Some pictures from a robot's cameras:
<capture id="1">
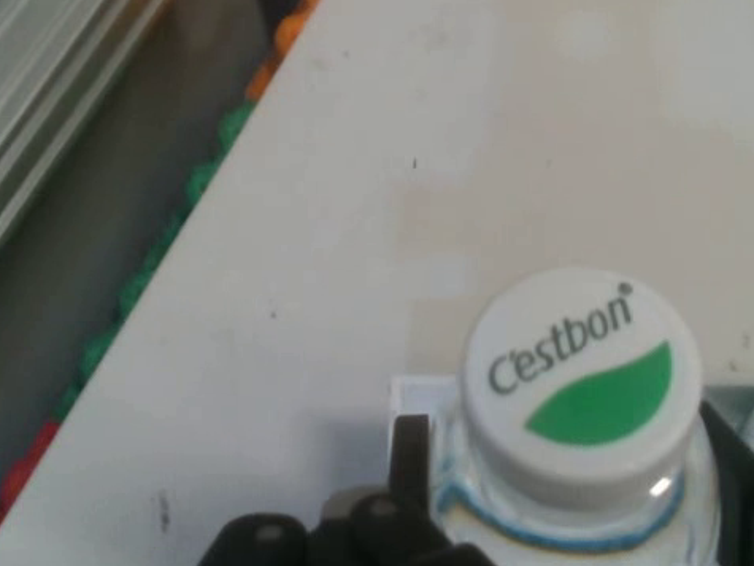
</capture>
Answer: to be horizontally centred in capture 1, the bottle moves left.
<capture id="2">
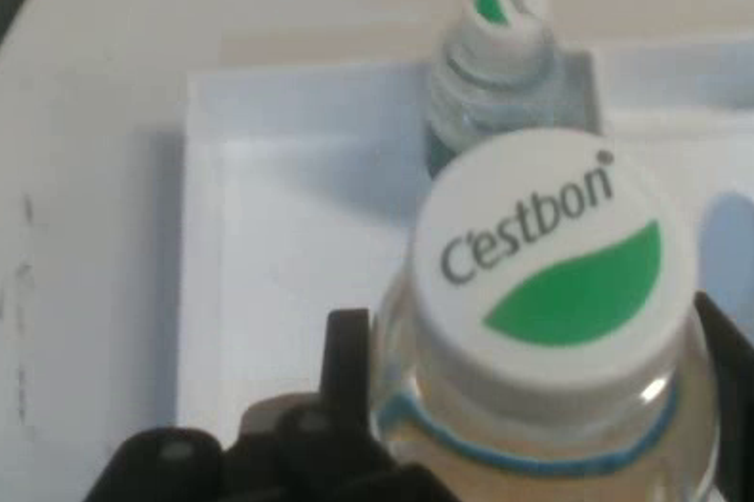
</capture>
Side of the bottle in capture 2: right.
